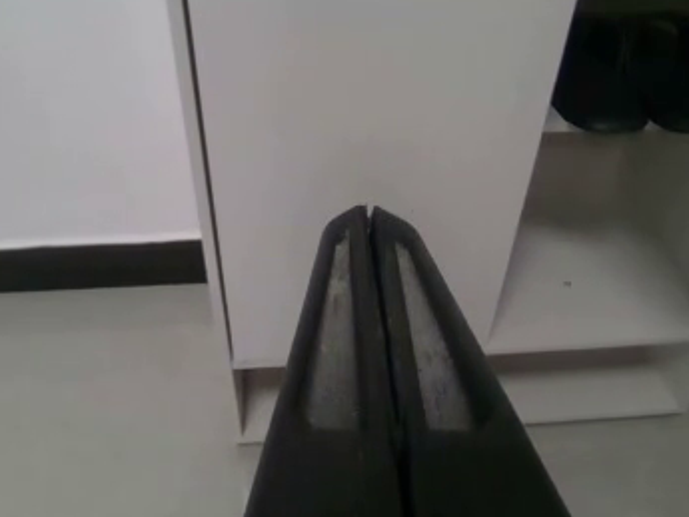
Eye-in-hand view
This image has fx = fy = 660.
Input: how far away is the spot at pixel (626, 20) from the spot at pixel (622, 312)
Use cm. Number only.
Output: 29.1
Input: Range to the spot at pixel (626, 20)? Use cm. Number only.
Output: 64.3
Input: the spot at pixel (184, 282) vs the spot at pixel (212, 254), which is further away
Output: spot at pixel (184, 282)
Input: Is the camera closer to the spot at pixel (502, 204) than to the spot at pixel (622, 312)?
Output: Yes
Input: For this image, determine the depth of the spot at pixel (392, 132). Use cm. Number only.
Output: 46.1
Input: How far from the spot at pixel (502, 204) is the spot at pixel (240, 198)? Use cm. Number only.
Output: 20.4
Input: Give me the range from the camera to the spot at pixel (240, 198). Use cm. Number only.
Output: 47.5
